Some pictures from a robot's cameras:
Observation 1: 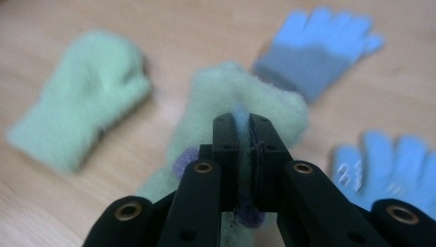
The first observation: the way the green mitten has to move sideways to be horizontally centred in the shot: right.
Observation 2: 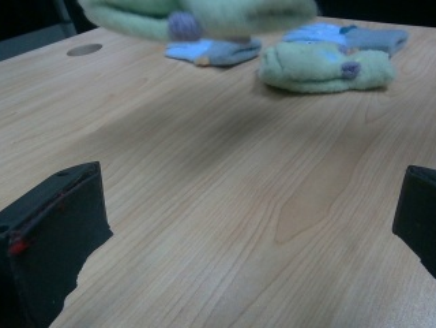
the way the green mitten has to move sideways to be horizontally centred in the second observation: left.
